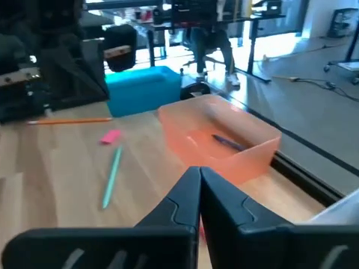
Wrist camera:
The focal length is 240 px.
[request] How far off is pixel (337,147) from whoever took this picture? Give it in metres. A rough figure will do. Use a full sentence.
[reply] Pixel (337,147) appears at a camera distance of 1.88 m.
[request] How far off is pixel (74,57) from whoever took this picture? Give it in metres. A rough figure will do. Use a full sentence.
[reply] Pixel (74,57) appears at a camera distance of 0.29 m.
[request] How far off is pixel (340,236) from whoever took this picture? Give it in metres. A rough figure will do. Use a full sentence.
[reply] Pixel (340,236) appears at a camera distance of 0.03 m.
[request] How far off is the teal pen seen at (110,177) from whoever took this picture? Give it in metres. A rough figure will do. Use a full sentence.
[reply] The teal pen seen at (110,177) appears at a camera distance of 0.38 m.
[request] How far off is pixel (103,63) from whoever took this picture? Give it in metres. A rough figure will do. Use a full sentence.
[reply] Pixel (103,63) appears at a camera distance of 0.30 m.
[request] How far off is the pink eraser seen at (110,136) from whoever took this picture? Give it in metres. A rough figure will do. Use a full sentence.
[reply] The pink eraser seen at (110,136) appears at a camera distance of 0.49 m.
